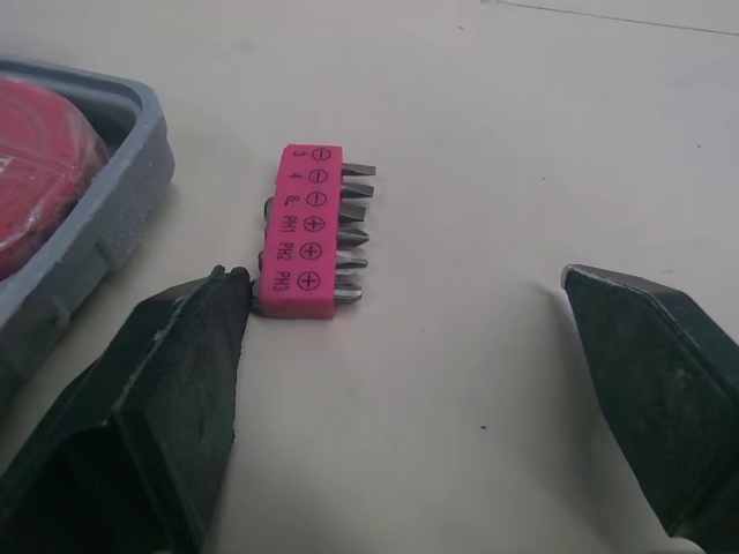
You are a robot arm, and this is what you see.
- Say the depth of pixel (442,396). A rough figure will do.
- 10 centimetres
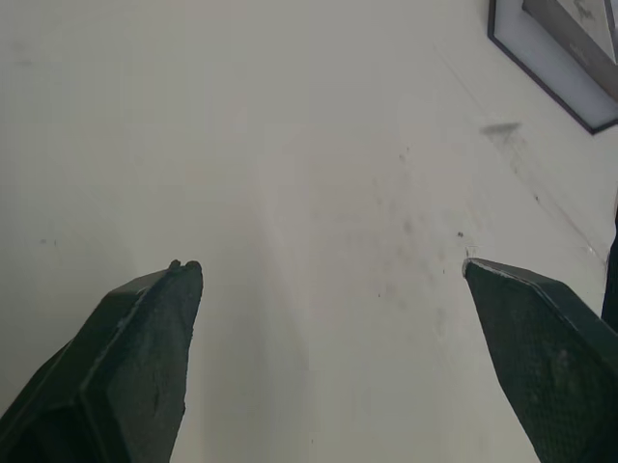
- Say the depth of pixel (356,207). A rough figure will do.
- 18 centimetres
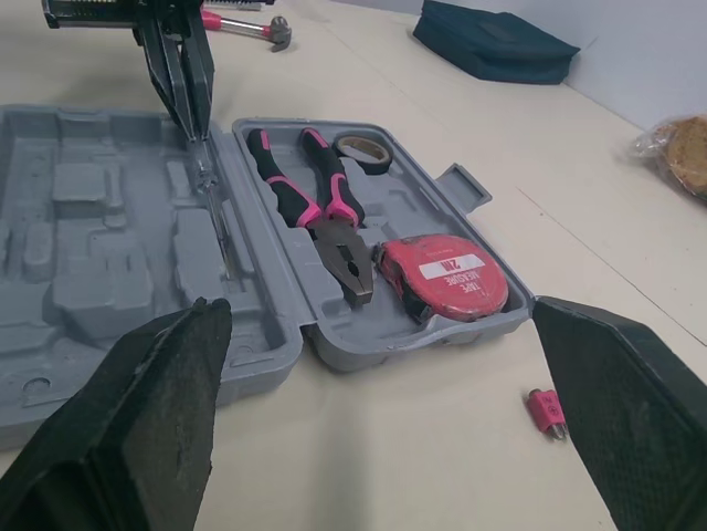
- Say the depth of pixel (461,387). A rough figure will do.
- 20 centimetres
